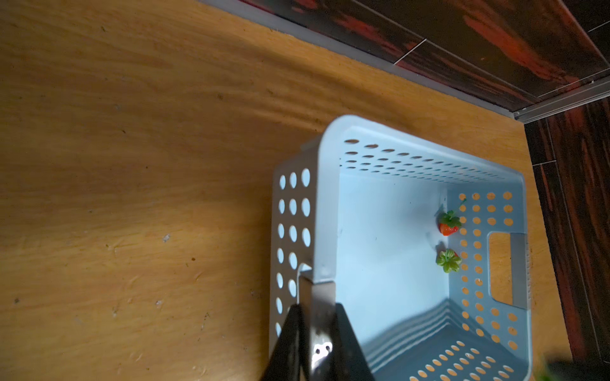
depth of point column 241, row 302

roughly 17.9cm

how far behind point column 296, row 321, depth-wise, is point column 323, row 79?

roughly 18.2cm

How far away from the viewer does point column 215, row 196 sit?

roughly 18.1cm

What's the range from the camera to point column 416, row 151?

roughly 15.6cm

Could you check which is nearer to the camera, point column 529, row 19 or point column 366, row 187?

point column 366, row 187

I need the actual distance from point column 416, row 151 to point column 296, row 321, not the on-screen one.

roughly 13.4cm

